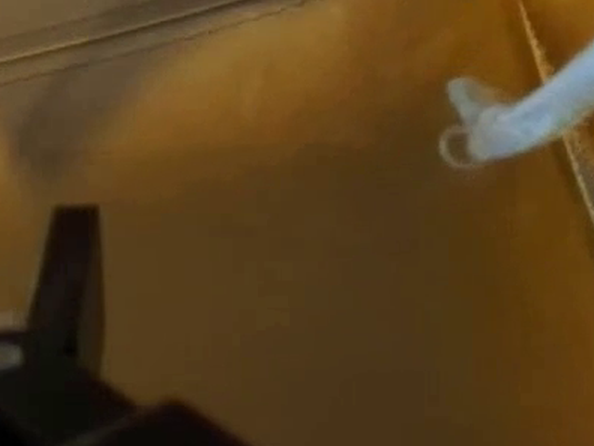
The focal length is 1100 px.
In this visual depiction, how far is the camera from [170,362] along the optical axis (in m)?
0.240

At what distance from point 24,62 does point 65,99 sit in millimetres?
17

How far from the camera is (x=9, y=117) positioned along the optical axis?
0.287 m

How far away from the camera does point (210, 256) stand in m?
0.255

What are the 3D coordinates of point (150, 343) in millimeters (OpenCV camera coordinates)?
(-33, 26, 244)

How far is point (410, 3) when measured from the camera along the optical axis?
0.927 ft

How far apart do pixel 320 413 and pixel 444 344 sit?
0.029 m

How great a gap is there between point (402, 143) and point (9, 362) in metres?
0.162

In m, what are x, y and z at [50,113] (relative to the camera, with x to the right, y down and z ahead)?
(-0.065, -0.029, 0.286)

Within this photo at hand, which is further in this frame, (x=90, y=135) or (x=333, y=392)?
(x=90, y=135)

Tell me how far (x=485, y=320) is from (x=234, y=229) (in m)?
0.061

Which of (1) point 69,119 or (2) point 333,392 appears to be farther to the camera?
(1) point 69,119

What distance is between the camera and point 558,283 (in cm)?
23.7

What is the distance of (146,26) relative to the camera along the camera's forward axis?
29.0 cm

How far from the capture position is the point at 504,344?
0.229 metres

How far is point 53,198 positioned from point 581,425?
135 millimetres

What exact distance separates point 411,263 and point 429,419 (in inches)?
1.46

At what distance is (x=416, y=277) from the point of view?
241 millimetres

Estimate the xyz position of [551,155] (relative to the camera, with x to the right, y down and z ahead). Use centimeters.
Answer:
(5.8, -1.6, 25.8)

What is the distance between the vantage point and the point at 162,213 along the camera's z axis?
26.4cm
